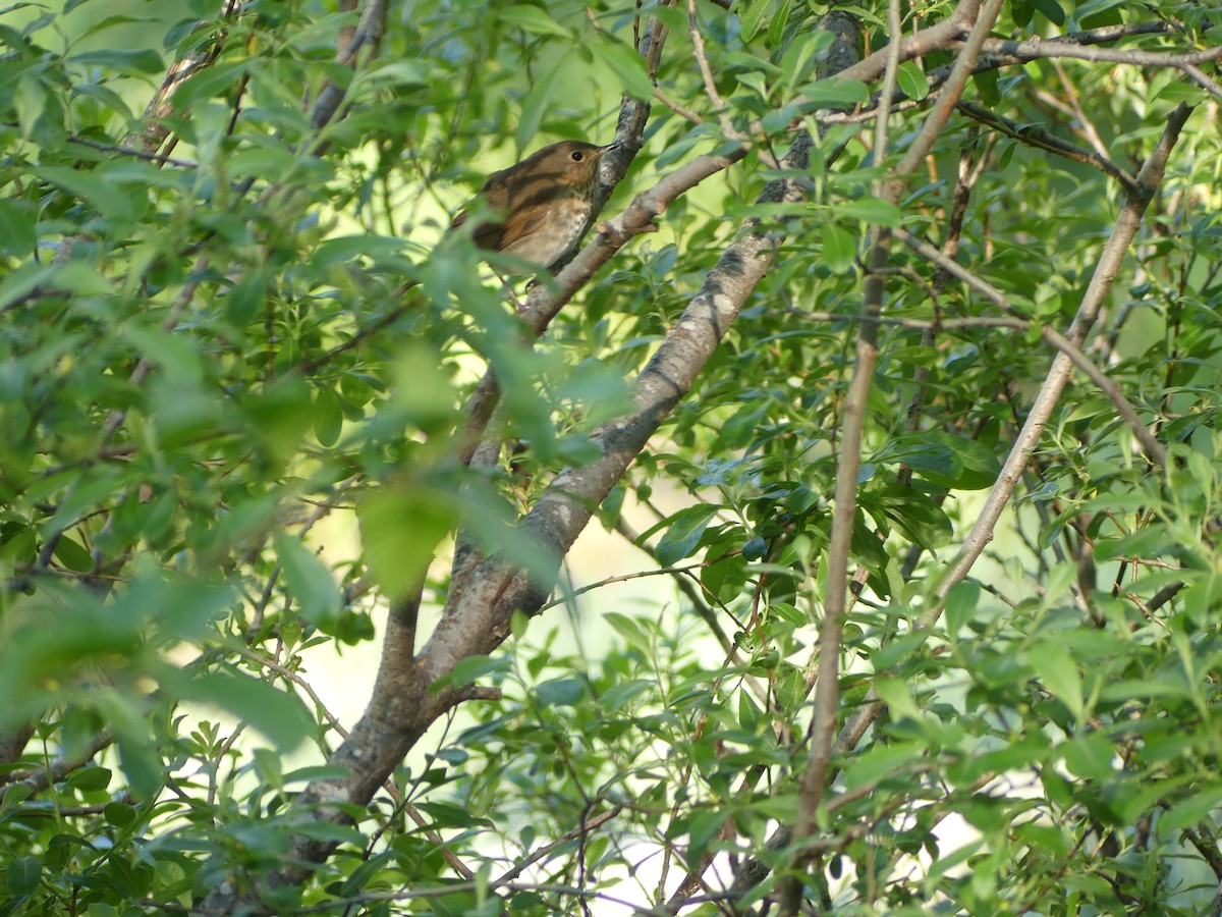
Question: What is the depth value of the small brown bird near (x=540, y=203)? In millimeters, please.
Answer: ~1244 mm

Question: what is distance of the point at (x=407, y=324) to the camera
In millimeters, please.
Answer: ~647 mm

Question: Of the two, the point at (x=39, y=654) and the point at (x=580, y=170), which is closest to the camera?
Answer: The point at (x=39, y=654)

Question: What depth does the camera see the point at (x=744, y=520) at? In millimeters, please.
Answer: ~827 mm

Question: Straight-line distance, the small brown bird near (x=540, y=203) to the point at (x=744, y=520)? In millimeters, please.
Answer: ~485 mm

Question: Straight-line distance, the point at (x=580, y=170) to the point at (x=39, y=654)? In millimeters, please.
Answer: ~775 mm

